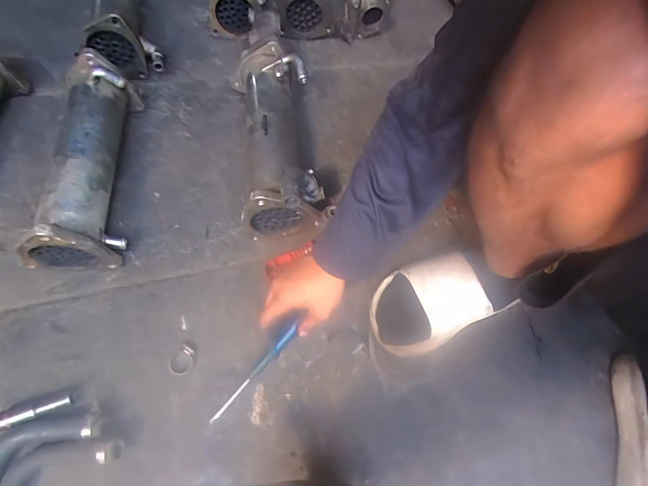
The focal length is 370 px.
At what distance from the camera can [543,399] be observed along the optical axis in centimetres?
53.1

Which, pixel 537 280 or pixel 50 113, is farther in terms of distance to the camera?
pixel 50 113

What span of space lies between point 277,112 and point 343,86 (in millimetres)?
233

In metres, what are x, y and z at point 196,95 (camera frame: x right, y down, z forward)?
(-0.231, -0.266, 0.662)

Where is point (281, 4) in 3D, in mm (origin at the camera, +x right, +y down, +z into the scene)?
(-81, -453, 694)

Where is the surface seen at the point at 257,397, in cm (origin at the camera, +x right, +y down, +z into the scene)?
(-8.7, 20.2, 47.7)

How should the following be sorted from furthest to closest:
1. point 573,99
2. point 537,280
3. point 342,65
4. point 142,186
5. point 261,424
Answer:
1. point 342,65
2. point 142,186
3. point 261,424
4. point 537,280
5. point 573,99

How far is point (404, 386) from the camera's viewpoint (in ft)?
1.69

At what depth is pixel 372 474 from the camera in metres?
0.46

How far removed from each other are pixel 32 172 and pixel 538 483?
2.767ft

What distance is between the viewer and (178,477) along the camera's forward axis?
0.43m

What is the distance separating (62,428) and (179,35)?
65.6 centimetres

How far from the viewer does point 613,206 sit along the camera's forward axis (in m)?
0.23

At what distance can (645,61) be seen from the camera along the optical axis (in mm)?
148

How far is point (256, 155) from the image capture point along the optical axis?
55.2cm

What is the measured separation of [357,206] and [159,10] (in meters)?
0.59

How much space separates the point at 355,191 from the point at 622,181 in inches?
9.49

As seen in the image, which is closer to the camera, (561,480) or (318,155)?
(561,480)

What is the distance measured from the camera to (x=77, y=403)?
438mm

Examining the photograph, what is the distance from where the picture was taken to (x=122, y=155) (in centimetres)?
60.6

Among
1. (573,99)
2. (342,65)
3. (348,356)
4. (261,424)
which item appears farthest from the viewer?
(342,65)

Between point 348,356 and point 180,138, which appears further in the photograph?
point 180,138

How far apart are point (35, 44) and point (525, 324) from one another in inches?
35.84
